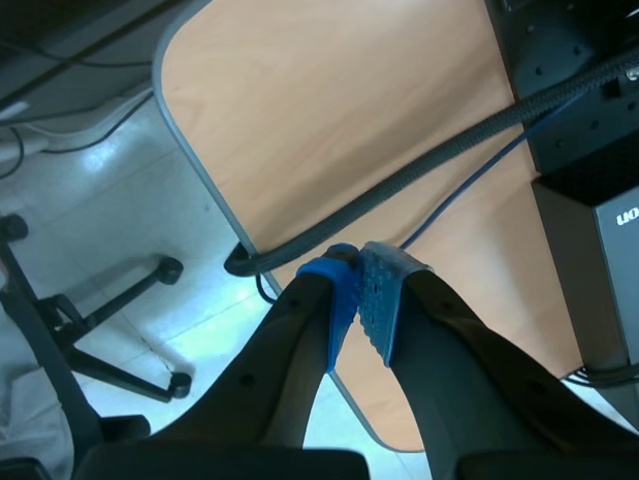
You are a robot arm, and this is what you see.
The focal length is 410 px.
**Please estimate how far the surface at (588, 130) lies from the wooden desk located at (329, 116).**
About 205 millimeters.

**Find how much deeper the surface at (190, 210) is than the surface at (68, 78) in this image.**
About 484 millimeters.

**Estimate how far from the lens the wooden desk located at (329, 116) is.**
About 305 millimeters.

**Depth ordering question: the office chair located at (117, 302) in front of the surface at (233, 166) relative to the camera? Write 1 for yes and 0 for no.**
0

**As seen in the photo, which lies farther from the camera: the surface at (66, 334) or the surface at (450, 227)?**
The surface at (66, 334).

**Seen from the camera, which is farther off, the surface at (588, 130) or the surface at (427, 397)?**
The surface at (588, 130).

